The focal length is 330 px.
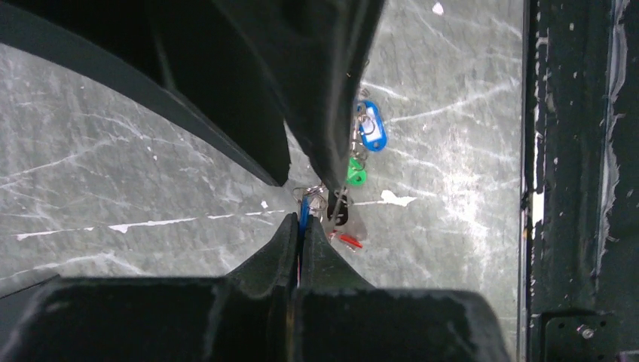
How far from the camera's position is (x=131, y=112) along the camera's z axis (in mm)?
325

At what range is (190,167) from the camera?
1.093 ft

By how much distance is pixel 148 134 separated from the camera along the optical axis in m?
0.328

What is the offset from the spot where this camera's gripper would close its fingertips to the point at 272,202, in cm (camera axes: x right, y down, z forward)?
(-4.1, 0.3, 18.6)

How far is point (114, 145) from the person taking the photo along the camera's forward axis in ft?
1.093

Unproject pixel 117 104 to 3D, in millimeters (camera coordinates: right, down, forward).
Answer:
(-201, -79, 324)

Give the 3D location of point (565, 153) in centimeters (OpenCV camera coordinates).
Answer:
(23.4, -2.8, 30.5)

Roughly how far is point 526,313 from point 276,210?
11.35 inches

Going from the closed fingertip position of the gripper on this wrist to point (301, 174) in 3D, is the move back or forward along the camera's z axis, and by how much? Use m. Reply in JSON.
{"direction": "forward", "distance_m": 0.178}

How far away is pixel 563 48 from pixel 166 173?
1.291 feet

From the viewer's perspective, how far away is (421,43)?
293 mm

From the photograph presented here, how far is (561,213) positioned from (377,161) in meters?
0.189

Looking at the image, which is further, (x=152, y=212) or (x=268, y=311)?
(x=152, y=212)

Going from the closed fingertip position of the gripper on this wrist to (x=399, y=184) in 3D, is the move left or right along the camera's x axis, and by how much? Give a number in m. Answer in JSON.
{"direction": "right", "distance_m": 0.087}

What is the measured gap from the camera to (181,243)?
35.3cm

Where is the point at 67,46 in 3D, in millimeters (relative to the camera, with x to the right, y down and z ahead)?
(-44, -24, 56)

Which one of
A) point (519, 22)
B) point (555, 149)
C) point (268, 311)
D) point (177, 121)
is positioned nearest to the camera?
point (268, 311)

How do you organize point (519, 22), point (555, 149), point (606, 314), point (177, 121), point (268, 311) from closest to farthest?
point (268, 311) → point (177, 121) → point (519, 22) → point (555, 149) → point (606, 314)

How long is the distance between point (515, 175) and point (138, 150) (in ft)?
1.243

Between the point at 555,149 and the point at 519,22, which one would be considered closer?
the point at 519,22

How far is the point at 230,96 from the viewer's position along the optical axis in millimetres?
88

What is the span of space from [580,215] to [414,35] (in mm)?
239

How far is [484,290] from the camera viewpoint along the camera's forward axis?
1.124ft

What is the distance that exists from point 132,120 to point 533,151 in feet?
1.295

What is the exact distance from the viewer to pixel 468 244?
0.332m

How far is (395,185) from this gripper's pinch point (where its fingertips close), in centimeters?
19.3
